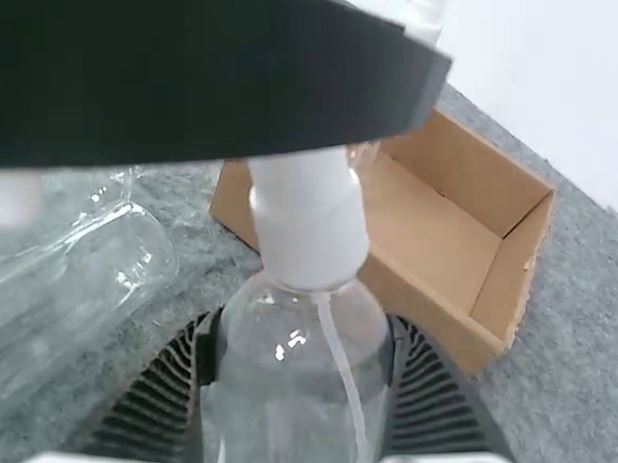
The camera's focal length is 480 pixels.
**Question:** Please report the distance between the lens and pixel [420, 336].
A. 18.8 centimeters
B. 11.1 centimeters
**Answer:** B.

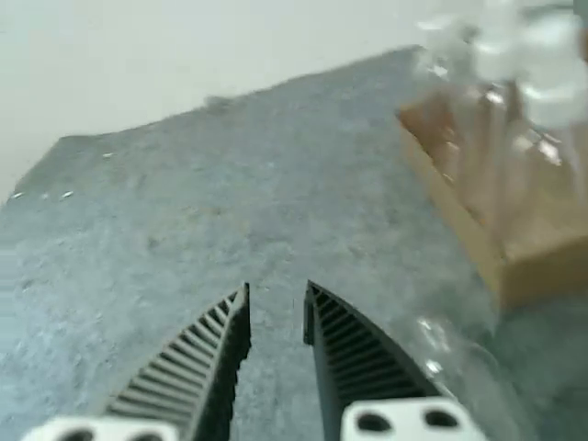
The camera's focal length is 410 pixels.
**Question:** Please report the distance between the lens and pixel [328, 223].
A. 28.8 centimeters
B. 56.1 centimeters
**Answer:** A.

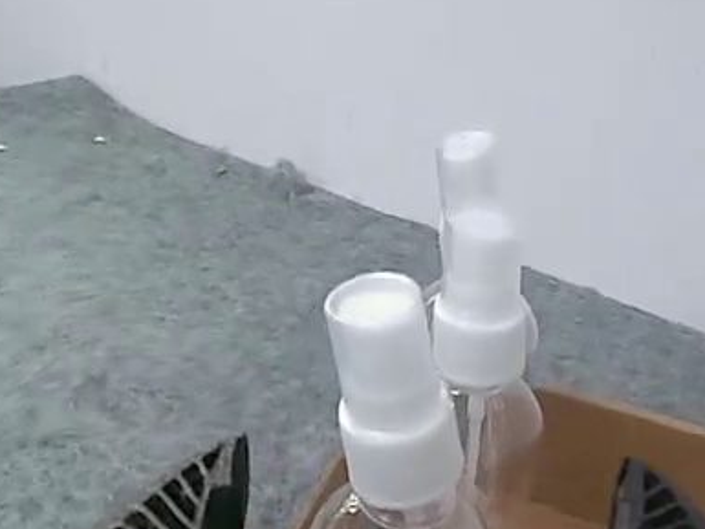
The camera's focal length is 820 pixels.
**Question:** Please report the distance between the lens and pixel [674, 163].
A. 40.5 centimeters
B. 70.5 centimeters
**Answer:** A.

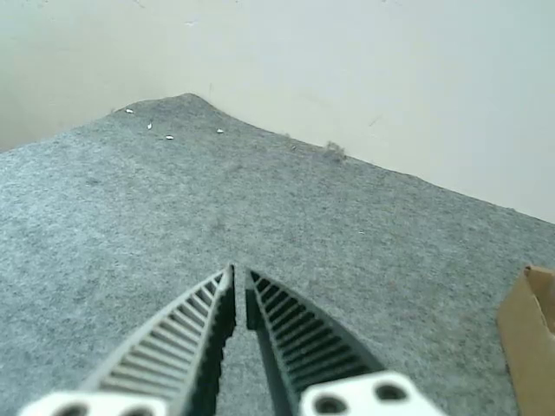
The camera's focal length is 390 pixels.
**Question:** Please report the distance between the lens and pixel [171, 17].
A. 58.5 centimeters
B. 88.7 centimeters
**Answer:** A.

